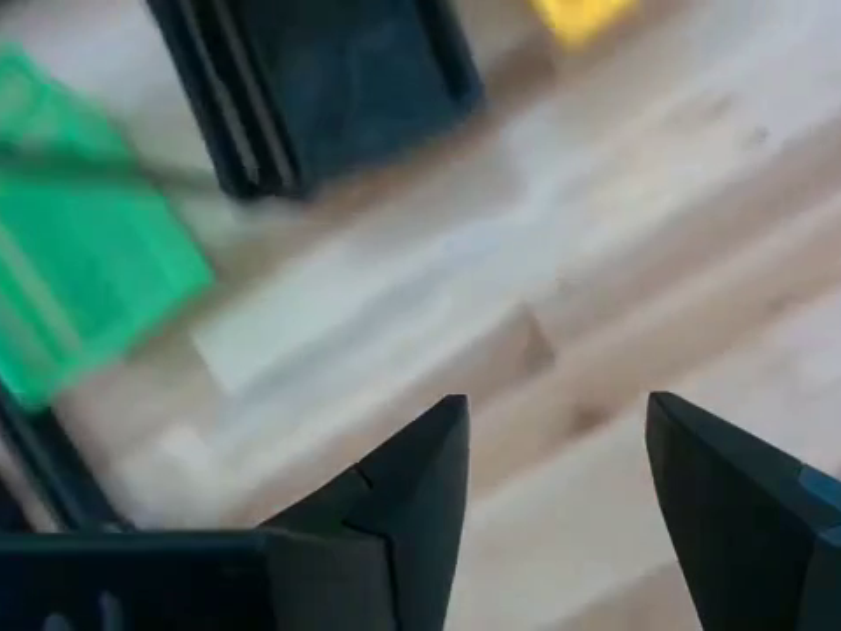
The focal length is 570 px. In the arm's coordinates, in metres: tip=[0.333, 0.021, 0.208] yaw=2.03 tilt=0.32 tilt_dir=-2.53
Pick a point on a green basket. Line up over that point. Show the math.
Green basket: at (72, 265)
Spot straight below the gripper: (543, 342)
Gap right in the picture: about -0.290 m
Gap up in the picture: about 0.049 m
Picture right, in the arm's axes = (cos(yaw), sin(yaw)) = (cos(2.03), sin(2.03)) = (-0.443, 0.896)
Picture up, in the arm's axes = (-sin(yaw), cos(yaw)) = (-0.896, -0.443)
Move = gap right * picture right + gap up * picture up = -0.290 * (-0.443, 0.896) + 0.049 * (-0.896, -0.443) = (0.085, -0.282) m
Goal = tip + move = (0.333, 0.021) + (0.085, -0.282) = (0.418, -0.261) m
Length of the move = sqrt(0.085^2 + (-0.282)^2) = 0.295 m
Lined up before the move (within 0.02 m)? 0.295 >= 0.02, so no
